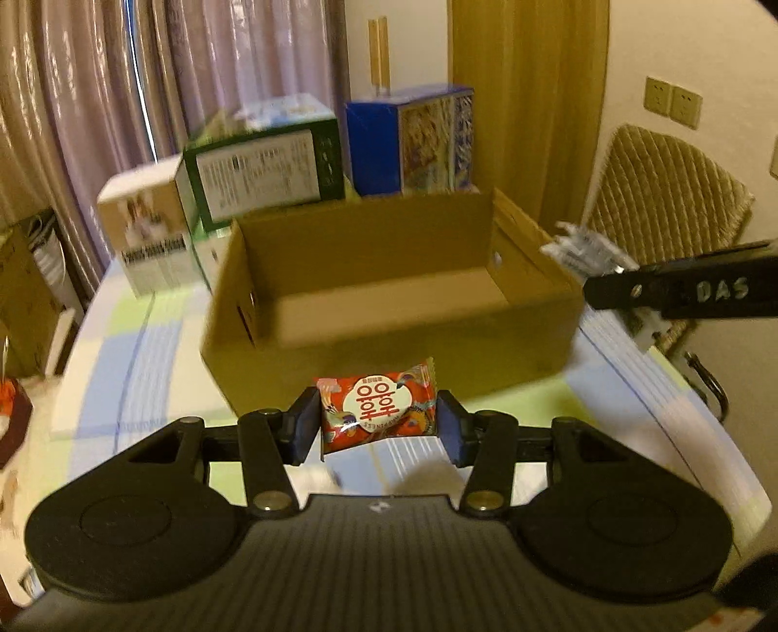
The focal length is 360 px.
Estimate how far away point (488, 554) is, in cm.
4.6
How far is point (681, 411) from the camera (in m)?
0.307
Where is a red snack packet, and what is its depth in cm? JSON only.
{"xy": [365, 409], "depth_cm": 14.7}
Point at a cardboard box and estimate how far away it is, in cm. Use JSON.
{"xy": [409, 139], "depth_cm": 48.5}
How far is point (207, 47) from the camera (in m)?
0.960
